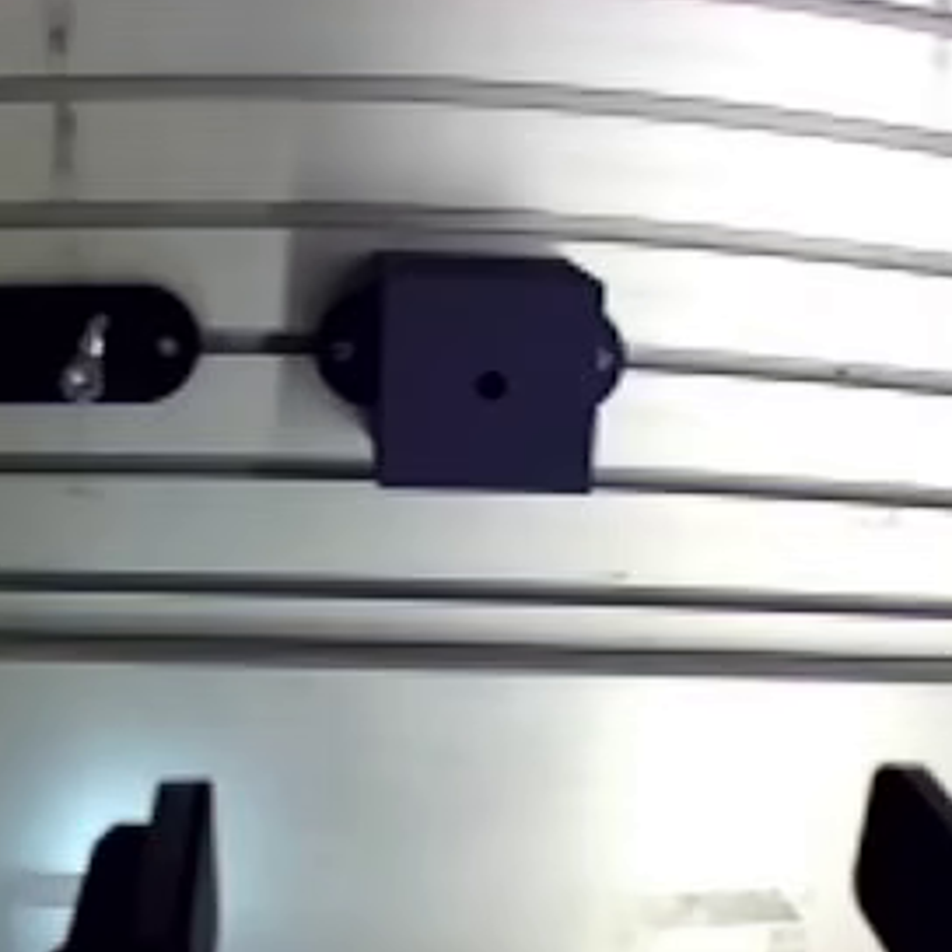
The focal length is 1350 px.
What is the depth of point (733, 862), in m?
0.58
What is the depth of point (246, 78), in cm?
47.3
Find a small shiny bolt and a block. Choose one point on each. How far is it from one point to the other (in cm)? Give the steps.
Small shiny bolt: at (89, 355), depth ≈ 47.1 cm
Block: at (484, 369), depth ≈ 44.2 cm
Difference across the image ≈ 13.8 cm
Depth difference = 47.1 - 44.2 = 2.9 cm
Straight-line distance = sqrt(difference across the image^2 + depth difference^2) = sqrt(13.8^2 + 2.9^2) = 14.1 cm
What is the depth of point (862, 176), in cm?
47.6
